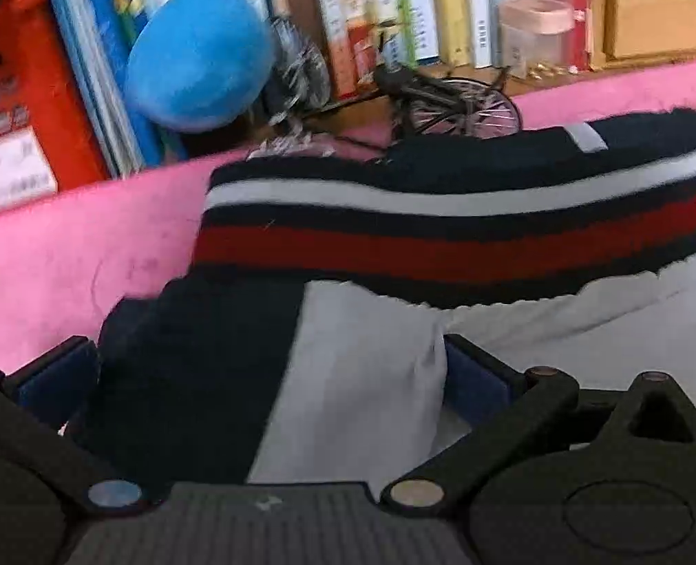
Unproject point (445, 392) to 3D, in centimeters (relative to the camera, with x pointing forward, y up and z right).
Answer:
(13.2, -2.9, 2.6)

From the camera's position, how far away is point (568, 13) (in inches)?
12.28

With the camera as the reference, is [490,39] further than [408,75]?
Yes

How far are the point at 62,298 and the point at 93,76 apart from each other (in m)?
0.150

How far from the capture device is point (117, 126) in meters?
0.267

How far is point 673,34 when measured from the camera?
0.326 metres

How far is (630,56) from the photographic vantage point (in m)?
0.334

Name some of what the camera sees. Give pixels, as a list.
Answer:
- navy side panel [195,372]

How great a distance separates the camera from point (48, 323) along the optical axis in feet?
0.534

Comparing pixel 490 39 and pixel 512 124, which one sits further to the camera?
pixel 490 39

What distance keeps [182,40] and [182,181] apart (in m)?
0.066

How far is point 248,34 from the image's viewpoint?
218 mm

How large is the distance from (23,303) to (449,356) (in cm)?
15.5

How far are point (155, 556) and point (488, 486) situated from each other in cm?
4.3

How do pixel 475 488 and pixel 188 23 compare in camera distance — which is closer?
pixel 475 488

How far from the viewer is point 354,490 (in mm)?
65

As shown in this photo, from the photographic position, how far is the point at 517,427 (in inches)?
3.21

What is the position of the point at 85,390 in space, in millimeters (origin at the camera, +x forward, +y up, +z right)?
(118, -29, -66)
